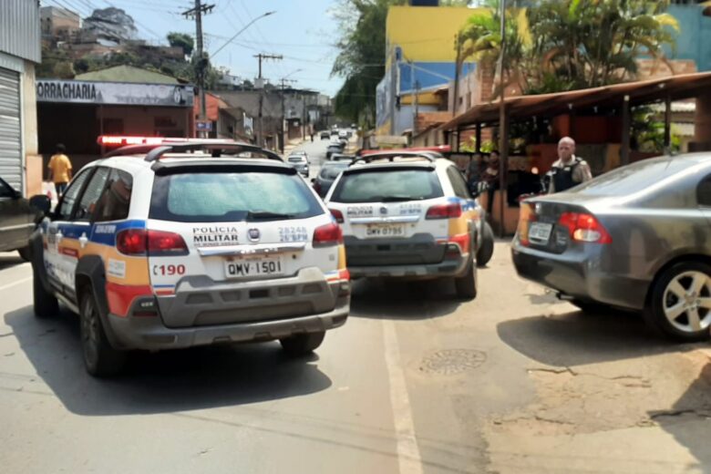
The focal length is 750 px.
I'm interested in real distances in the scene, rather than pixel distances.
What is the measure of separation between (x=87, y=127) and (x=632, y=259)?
40.3 m

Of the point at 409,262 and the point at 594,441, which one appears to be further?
the point at 409,262

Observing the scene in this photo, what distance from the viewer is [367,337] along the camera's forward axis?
722 cm

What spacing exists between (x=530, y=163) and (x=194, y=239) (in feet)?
44.3

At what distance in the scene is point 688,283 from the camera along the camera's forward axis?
6305 mm

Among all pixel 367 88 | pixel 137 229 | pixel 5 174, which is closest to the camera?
pixel 137 229

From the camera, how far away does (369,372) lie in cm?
606

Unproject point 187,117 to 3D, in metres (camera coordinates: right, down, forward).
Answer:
(-9.19, -6.55, 41.19)

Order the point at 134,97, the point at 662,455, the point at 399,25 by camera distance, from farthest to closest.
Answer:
the point at 399,25
the point at 134,97
the point at 662,455

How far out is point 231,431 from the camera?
470 cm

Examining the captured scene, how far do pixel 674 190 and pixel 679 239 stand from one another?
1.37ft

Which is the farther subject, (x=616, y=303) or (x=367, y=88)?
(x=367, y=88)

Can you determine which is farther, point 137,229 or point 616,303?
point 616,303

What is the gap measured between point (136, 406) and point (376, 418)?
164 cm

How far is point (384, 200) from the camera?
8.24 m

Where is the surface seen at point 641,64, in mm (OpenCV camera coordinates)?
(8685, -5250, 22906)

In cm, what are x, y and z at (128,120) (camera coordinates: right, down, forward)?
(-1246, -637, 4128)

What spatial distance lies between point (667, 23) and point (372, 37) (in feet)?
142

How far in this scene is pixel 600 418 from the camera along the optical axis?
15.9ft

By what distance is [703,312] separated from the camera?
20.7 feet

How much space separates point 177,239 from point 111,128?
127 feet

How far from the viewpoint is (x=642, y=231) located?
614cm

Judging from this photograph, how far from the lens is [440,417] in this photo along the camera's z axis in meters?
5.07
